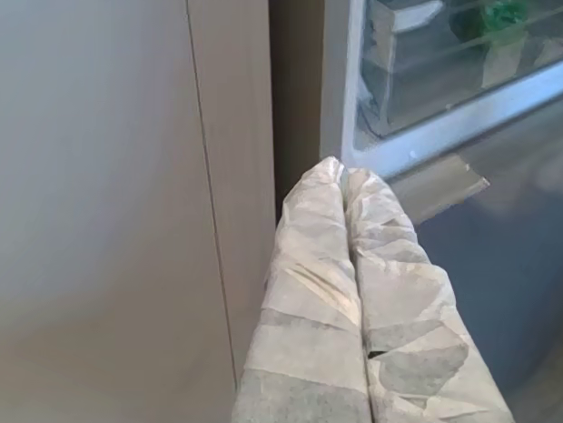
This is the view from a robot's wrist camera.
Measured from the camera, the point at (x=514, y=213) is seventy-five centimetres away.
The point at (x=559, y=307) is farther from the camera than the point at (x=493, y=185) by forty-seven centimetres.
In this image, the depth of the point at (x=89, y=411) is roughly sixty-three centimetres.
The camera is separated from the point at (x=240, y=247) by sixty-two centimetres.
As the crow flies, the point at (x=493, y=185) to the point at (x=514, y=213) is ten centimetres.
